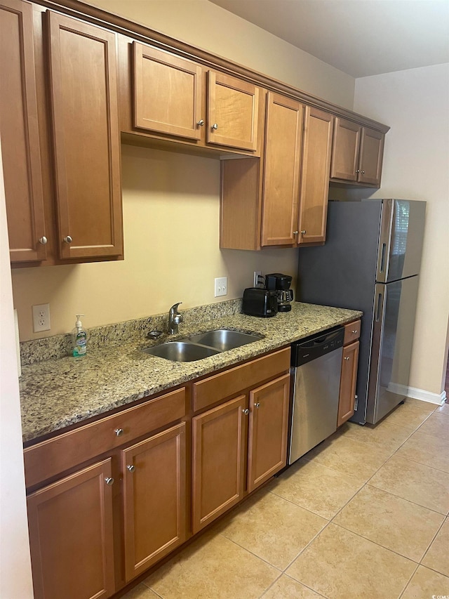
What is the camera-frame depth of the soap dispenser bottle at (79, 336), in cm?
205.9
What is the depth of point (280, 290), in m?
3.156
